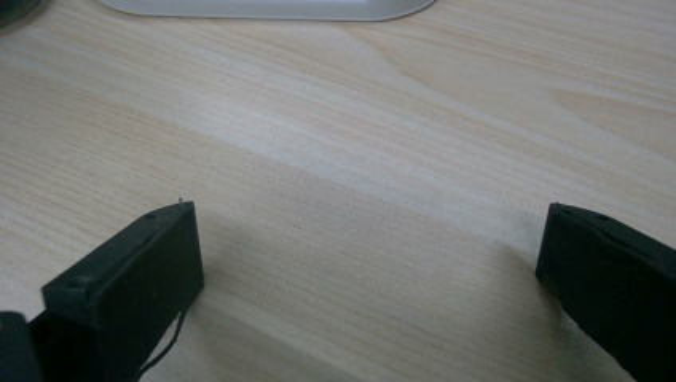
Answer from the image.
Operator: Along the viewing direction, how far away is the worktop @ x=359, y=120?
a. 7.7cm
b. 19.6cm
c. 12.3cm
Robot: c
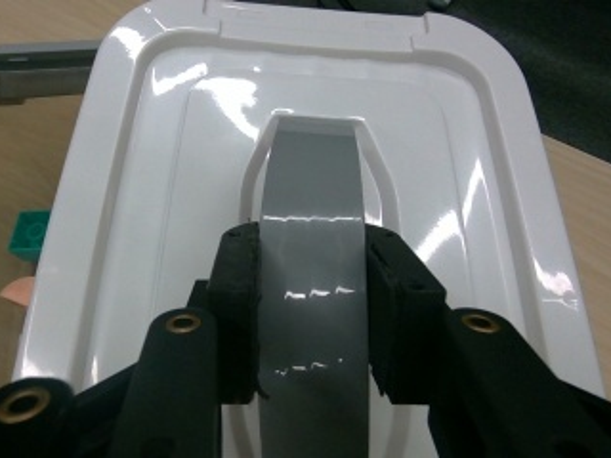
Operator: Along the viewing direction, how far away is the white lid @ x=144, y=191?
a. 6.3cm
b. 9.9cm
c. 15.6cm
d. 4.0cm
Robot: c
